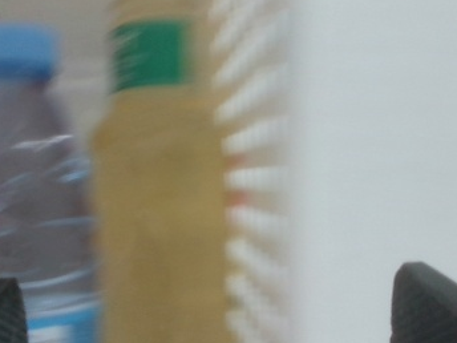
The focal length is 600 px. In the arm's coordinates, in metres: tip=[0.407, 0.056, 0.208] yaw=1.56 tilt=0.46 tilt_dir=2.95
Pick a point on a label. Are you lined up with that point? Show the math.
Label: pixel (63, 335)
Spot straight below the gripper: (174, 259)
Gap right in the image ≈ -0.041 m
Gap up in the image ≈ -0.017 m
Image right, in the arm's axes = (cos(yaw), sin(yaw)) = (cos(1.56), sin(1.56)) = (0.011, 1.000)
Image up, in the arm's axes = (-sin(yaw), cos(yaw)) = (-1.000, 0.011)
Move = gap right * image right + gap up * image up = -0.041 * (0.011, 1.000) + (-0.017) * (-1.000, 0.011) = (0.017, -0.041) m
Target = tip + move = (0.407, 0.056) + (0.017, -0.041) = (0.424, 0.015) m
Length of the move = sqrt(0.017^2 + (-0.041)^2) = 0.044 m
Lined up (within 0.02 m)? 0.044 >= 0.02, so no
